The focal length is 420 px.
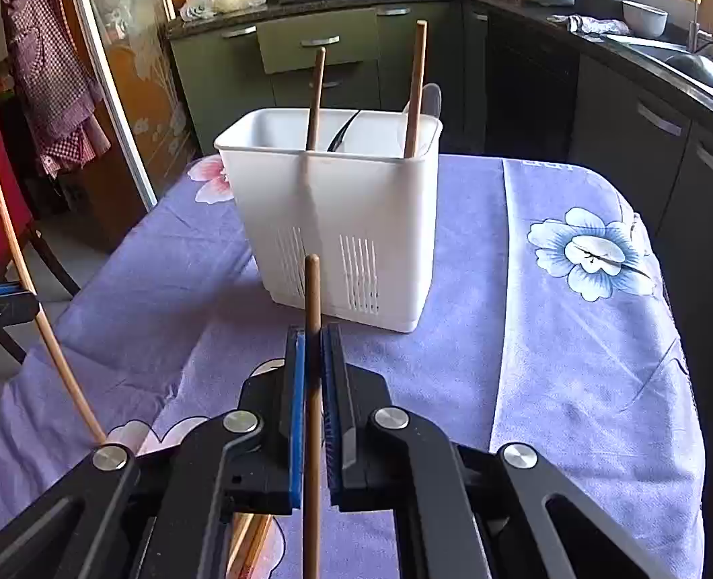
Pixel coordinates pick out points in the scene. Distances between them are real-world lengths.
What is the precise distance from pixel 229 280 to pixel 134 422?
0.548 feet

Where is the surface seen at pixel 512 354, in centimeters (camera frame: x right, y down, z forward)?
(12.2, 5.2, 30.6)

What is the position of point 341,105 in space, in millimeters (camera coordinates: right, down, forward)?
(-55, -821, 1727)

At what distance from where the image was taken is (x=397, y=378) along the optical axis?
0.994ft

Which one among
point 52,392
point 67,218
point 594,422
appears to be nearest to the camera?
point 594,422

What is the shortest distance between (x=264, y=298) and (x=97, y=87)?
1167mm

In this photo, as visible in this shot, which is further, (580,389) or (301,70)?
(301,70)

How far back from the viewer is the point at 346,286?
31.1 cm

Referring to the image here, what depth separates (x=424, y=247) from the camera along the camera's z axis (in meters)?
0.273

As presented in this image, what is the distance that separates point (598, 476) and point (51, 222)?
8.456 ft

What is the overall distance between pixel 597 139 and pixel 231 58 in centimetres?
143.9

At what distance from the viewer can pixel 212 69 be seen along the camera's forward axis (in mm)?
1522

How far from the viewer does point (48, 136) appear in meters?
1.030

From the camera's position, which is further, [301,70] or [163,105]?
[301,70]

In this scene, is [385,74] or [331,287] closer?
[331,287]

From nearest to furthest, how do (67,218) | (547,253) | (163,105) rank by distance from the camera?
(547,253)
(163,105)
(67,218)

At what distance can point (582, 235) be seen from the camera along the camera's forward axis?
39.3 centimetres

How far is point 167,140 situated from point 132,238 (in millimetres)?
1274

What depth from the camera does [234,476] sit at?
6.7 centimetres

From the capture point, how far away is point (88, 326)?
1.164ft

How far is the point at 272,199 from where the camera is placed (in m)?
0.269

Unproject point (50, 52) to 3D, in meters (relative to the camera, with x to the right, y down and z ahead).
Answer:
(-0.915, -0.700, 0.844)

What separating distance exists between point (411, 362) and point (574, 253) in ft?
0.681
